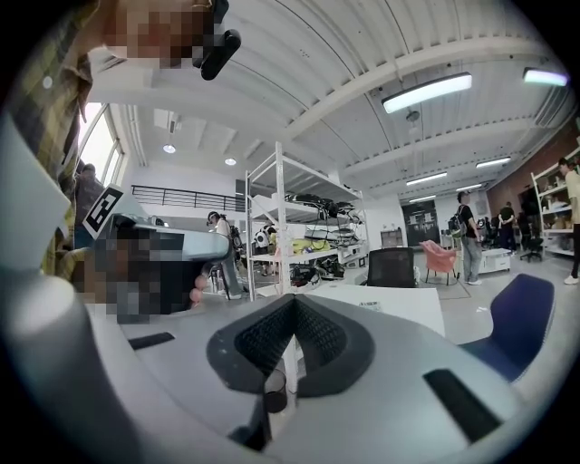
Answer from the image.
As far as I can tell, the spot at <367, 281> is 1.31 metres from the camera.
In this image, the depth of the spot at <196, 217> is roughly 5.52 metres.
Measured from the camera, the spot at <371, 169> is 3.21 metres away.
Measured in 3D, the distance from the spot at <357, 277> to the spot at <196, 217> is 6.71 metres.
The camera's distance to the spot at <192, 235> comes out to 0.11 metres.
